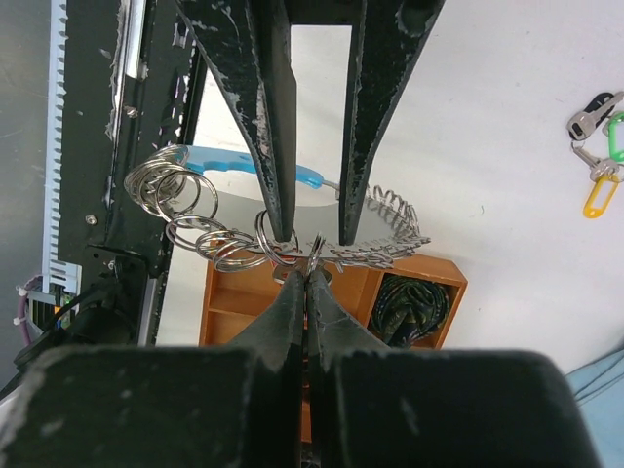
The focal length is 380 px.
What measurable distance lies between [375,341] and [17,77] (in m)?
0.432

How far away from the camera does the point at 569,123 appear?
14.34 inches

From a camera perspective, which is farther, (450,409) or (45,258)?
(45,258)

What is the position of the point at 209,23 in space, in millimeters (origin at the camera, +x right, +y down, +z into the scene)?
(-23, -48, 85)

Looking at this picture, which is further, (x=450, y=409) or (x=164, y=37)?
(x=164, y=37)

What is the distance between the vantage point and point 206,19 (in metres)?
0.085

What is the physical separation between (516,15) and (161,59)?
321 mm

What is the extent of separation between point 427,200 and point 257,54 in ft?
1.102

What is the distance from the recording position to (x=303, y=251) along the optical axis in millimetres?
151

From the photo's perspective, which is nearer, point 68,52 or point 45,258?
point 68,52

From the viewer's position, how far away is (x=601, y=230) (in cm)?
40.9

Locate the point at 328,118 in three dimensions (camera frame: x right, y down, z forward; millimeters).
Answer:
(16, -113, 368)

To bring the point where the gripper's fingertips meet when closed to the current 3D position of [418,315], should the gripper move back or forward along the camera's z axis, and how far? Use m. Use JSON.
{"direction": "forward", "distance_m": 0.224}

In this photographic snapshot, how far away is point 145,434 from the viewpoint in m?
0.030

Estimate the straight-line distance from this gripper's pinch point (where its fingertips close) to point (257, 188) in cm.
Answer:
26.1

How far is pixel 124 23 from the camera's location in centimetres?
33.5

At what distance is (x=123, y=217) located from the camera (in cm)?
40.7

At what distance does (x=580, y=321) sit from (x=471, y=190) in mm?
227

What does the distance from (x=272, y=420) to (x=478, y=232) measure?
411 millimetres

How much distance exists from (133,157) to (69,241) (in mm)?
126

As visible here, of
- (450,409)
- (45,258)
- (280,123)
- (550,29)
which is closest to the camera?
(450,409)

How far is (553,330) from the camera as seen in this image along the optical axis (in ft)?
1.510

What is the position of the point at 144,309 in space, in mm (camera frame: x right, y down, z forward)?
(-199, 88, 451)

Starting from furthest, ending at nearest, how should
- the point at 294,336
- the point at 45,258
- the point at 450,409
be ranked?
the point at 45,258 > the point at 294,336 > the point at 450,409

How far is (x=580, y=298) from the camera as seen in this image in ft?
1.453

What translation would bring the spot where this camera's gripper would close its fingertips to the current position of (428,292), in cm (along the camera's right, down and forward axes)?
(11.5, 3.9, 22.1)

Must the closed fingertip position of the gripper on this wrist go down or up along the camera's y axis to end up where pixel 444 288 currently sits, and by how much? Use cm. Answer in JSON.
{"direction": "down", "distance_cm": 3.7}
